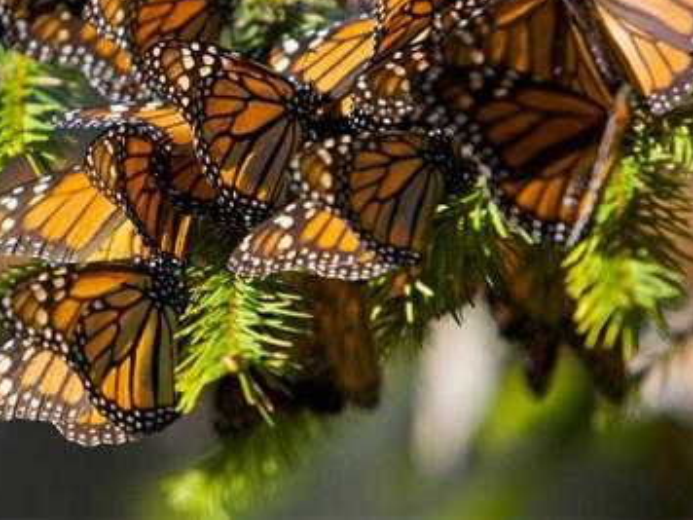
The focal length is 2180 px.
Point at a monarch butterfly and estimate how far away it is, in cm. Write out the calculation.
Pixel: (532, 110)
Edges: (491, 2), (579, 238)
Size in pixels = sqrt((579 - 491)**2 + (238 - 2)**2) = 252 px
True size ~ 5.1 cm
Distance = focal length * true size / size in pixels = 2180 * 5.1 / 252 = 44.1 cm
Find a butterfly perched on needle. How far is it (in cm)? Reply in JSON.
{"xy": [84, 353], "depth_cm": 50.9}
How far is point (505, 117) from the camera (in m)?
0.44
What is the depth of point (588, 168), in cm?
44.0
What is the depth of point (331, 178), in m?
0.45
